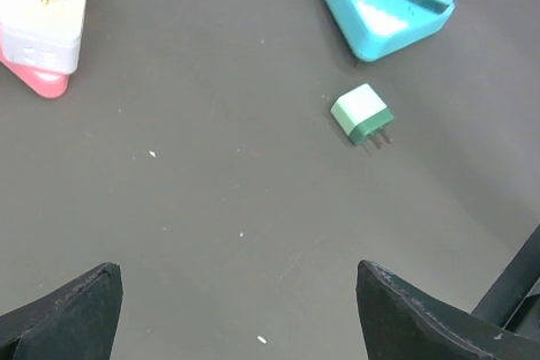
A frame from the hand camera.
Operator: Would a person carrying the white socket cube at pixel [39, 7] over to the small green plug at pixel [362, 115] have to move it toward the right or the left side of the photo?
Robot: right
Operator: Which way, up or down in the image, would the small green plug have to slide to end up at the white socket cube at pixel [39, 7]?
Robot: up
